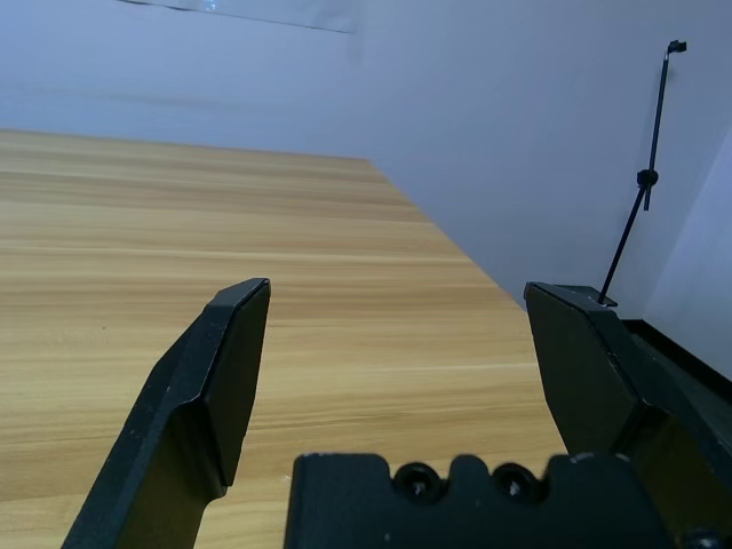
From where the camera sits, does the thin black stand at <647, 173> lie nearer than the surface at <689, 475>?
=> no
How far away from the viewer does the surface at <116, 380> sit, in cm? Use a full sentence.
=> Looking through the camera, the surface at <116, 380> is about 29.9 centimeters away.
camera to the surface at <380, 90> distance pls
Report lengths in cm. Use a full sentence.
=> Along the camera's viewing axis, the surface at <380, 90> is 116.2 centimeters out.
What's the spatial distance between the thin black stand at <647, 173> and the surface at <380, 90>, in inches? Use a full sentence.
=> The thin black stand at <647, 173> and the surface at <380, 90> sit about 38.1 inches from each other.
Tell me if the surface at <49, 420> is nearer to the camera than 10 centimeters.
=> no
